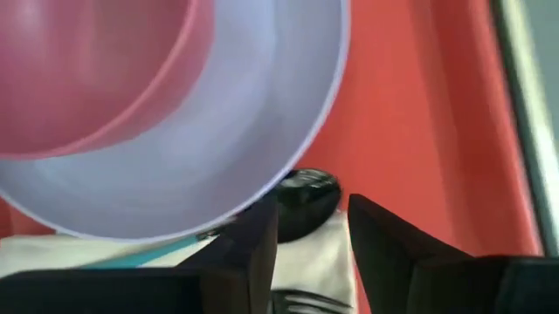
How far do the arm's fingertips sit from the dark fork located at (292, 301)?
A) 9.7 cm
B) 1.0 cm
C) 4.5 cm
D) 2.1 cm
A)

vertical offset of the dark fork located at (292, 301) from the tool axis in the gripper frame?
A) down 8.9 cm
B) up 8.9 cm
A)

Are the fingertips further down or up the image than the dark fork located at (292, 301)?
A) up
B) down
A)

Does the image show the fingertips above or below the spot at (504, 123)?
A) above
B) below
B)

